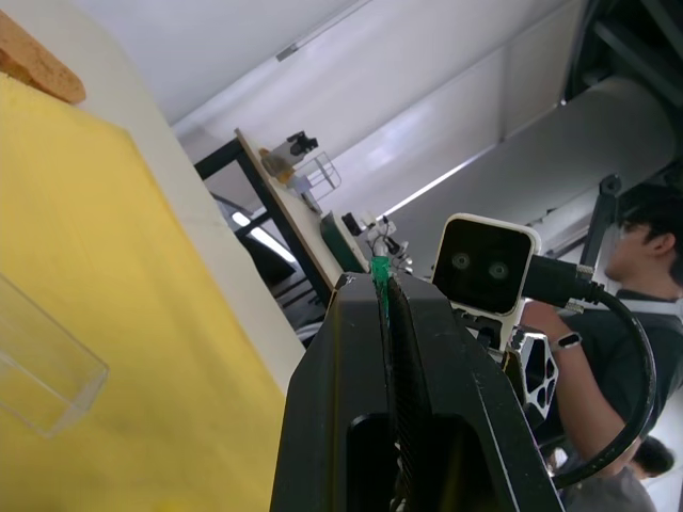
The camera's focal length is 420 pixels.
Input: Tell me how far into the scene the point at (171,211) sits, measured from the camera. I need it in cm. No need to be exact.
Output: around 49 cm
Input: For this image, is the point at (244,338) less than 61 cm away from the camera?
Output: yes
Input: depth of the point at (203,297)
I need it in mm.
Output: around 432 mm
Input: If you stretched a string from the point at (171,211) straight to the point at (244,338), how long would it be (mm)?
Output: around 174 mm
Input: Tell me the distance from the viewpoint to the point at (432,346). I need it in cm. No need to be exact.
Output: around 7 cm
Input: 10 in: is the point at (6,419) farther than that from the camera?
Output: no
